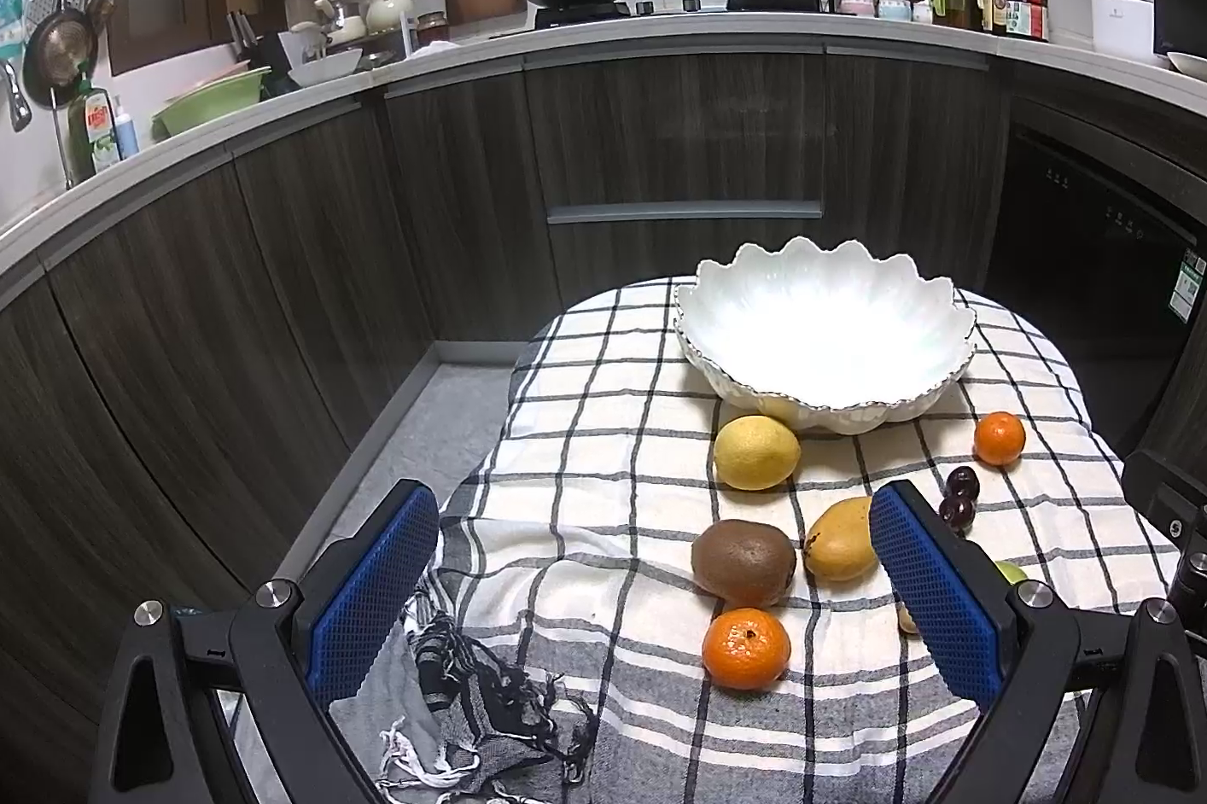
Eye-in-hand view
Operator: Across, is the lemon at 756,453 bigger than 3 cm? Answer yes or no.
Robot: Yes
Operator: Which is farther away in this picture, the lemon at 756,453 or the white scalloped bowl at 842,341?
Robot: The white scalloped bowl
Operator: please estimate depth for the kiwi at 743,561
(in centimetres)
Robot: Around 27.1 cm
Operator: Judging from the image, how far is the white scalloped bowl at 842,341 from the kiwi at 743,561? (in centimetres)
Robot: Around 31.1 cm
